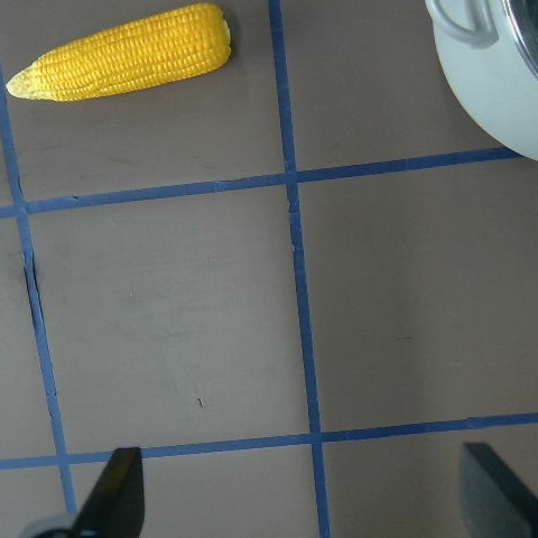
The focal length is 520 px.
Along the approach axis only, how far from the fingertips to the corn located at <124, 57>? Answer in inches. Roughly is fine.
The corn located at <124, 57> is 10 inches ahead.
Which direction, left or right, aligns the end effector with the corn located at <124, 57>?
Confirmed: left.
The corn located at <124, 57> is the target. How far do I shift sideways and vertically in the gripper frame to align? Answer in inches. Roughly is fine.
Go 4 inches left and 8 inches up.
